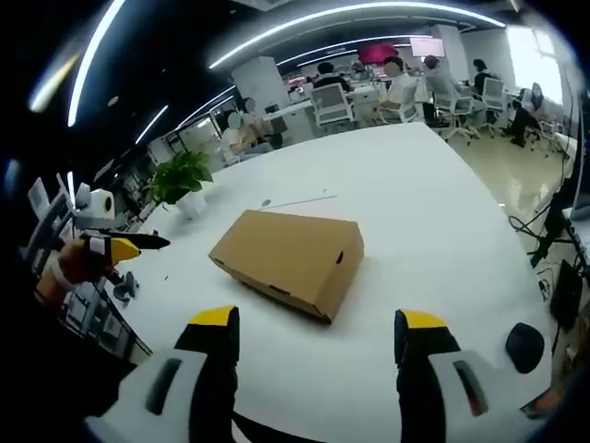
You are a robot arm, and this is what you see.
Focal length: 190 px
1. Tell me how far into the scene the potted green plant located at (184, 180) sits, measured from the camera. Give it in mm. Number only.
708
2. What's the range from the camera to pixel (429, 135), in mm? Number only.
662
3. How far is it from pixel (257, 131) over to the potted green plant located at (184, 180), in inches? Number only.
92
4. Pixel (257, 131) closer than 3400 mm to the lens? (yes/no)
Yes.
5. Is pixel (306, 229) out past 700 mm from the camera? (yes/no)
No.
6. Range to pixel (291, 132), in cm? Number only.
309
